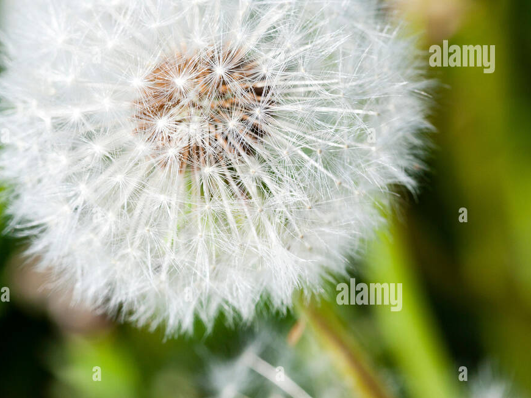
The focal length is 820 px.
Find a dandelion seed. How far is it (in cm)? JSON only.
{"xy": [201, 113], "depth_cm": 7.9}
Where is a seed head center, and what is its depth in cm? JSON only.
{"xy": [204, 108], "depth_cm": 7.9}
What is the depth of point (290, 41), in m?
0.079
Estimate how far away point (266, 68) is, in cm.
7.9
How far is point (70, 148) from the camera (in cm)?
8.3
